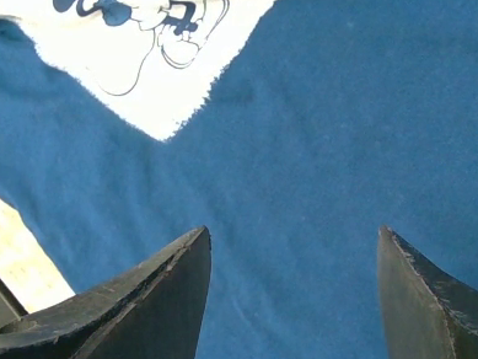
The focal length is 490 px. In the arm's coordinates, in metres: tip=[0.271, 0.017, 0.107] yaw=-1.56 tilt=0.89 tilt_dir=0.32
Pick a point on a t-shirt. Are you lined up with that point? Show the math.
T-shirt: at (286, 69)
Where the gripper would land if lowered vertically: (370, 209)
Offset right in the image ≈ -0.044 m
Offset up in the image ≈ 0.071 m
Image right, in the arm's axes = (cos(yaw), sin(yaw)) = (cos(-1.56), sin(-1.56)) = (0.011, -1.000)
Image up, in the arm's axes = (-sin(yaw), cos(yaw)) = (1.000, 0.011)
Move = offset right × image right + offset up × image up = -0.044 × (0.011, -1.000) + 0.071 × (1.000, 0.011) = (0.071, 0.045) m
Target = tip + move = (0.271, 0.017) + (0.071, 0.045) = (0.342, 0.062) m
Length of the move = √(0.071² + 0.045²) = 0.084 m
Lined up (within 0.02 m)? 0.084 ≥ 0.02, so no
